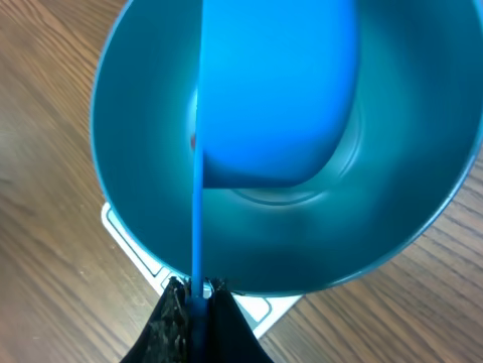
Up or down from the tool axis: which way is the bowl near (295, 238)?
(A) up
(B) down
(B)

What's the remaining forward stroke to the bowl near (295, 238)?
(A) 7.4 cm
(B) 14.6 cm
(A)

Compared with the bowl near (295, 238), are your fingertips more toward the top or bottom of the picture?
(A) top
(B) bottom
(B)

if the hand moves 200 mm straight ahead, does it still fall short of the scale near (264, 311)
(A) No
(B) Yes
(A)

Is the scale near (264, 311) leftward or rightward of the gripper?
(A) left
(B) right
(B)

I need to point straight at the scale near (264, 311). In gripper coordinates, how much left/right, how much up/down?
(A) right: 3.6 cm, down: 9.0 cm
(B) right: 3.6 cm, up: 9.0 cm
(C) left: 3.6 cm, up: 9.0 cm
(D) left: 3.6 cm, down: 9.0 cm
(A)

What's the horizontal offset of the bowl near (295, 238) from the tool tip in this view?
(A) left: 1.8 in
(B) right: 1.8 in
(B)

